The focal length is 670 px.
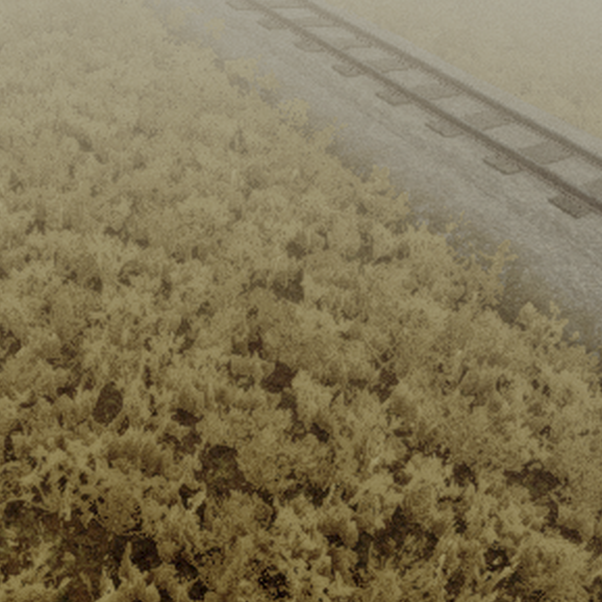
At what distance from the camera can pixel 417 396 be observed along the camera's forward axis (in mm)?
7081

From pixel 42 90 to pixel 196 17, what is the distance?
4880 mm

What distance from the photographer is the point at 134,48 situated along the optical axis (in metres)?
11.9

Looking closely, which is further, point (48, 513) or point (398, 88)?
point (398, 88)

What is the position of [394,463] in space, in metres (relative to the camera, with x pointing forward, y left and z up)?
(6.85, -0.84, -1.46)

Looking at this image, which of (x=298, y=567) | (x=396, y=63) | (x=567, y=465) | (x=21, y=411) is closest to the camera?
(x=298, y=567)

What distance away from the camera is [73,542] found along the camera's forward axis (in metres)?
5.46

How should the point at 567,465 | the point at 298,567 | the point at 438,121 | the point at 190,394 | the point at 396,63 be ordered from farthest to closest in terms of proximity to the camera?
the point at 396,63
the point at 438,121
the point at 567,465
the point at 190,394
the point at 298,567

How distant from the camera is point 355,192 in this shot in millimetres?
10300

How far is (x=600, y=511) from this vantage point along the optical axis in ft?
23.4

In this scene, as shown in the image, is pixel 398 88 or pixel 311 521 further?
pixel 398 88

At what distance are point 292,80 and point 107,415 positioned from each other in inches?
315

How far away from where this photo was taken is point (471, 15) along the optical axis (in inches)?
788

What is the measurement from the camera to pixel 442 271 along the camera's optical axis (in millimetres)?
8898

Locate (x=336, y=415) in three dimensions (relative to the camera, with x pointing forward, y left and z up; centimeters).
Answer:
(691, -31, -105)

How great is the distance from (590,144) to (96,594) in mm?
11537

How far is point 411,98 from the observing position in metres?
12.0

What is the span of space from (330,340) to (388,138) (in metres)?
5.09

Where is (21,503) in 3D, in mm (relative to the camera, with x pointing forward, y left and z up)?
(5553, 2272, -1588)

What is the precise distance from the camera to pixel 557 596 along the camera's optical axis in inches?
242

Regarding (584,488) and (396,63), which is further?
(396,63)

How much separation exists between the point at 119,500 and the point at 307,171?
572 cm

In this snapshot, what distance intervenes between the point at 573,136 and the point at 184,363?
9.70 metres
